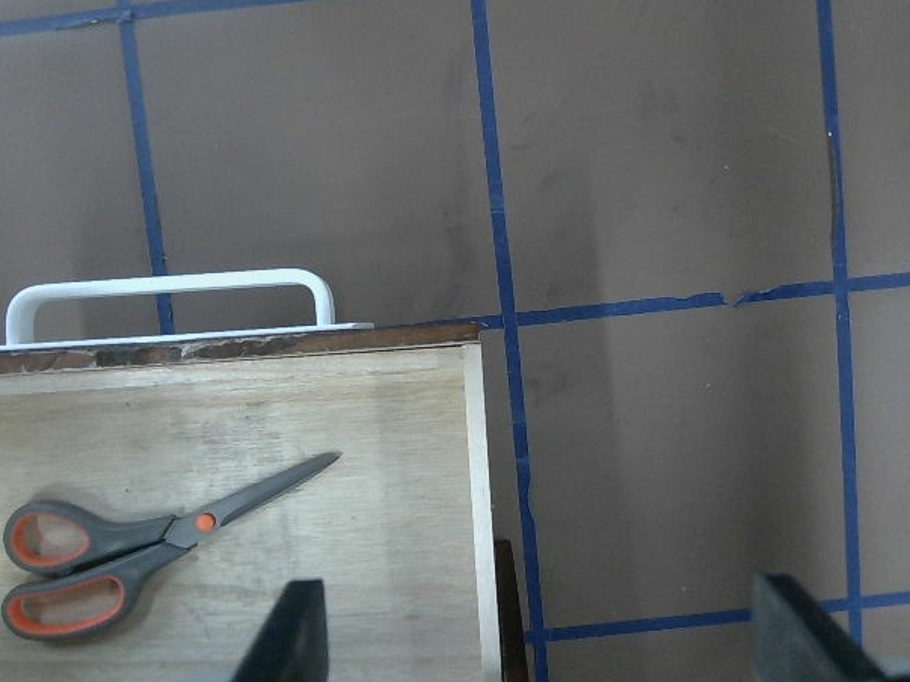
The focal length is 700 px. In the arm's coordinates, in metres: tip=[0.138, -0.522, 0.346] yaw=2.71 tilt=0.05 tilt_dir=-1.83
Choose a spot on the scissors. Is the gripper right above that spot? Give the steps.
Scissors: at (97, 560)
Going straight down, the gripper lands at: (504, 392)
Offset right in the picture ≈ -0.221 m
Offset up in the picture ≈ -0.068 m
Picture right, in the arm's axes = (cos(yaw), sin(yaw)) = (cos(2.71), sin(2.71)) = (-0.908, 0.418)
Picture up, in the arm's axes = (-sin(yaw), cos(yaw)) = (-0.418, -0.908)
Move = offset right × picture right + offset up × picture up = -0.221 × (-0.908, 0.418) + (-0.068) × (-0.418, -0.908) = (0.229, -0.031) m
New position = tip + move = (0.138, -0.522) + (0.229, -0.031) = (0.367, -0.553) m
Length of the move = √(0.229² + (-0.031)²) = 0.231 m
Lined up (within 0.02 m)? 0.231 ≥ 0.02, so no
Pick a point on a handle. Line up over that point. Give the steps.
Handle: at (74, 605)
Going straight down, the gripper lands at: (504, 392)
Offset right in the picture ≈ -0.237 m
Offset up in the picture ≈ -0.094 m
Picture right, in the arm's axes = (cos(yaw), sin(yaw)) = (cos(2.71), sin(2.71)) = (-0.908, 0.418)
Picture up, in the arm's axes = (-sin(yaw), cos(yaw)) = (-0.418, -0.908)
Move = offset right × picture right + offset up × picture up = -0.237 × (-0.908, 0.418) + (-0.094) × (-0.418, -0.908) = (0.254, -0.014) m
New position = tip + move = (0.138, -0.522) + (0.254, -0.014) = (0.392, -0.536) m
Length of the move = √(0.254² + (-0.014)²) = 0.254 m
Already lined up (within 0.02 m)? 0.254 ≥ 0.02, so no
